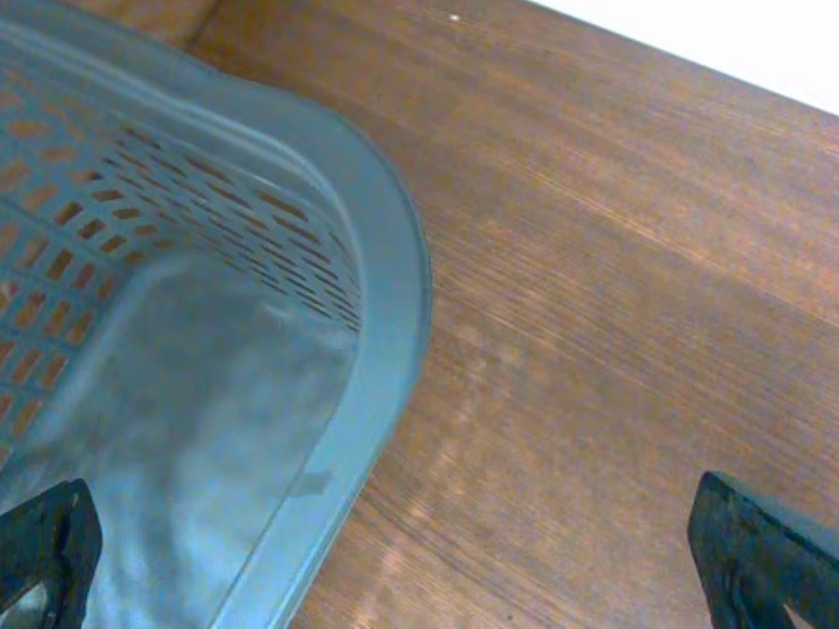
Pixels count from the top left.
Operator: whats the distance gripper tips -> the grey basket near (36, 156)
Reply in plain English.
Robot: Close to 34.6 centimetres.
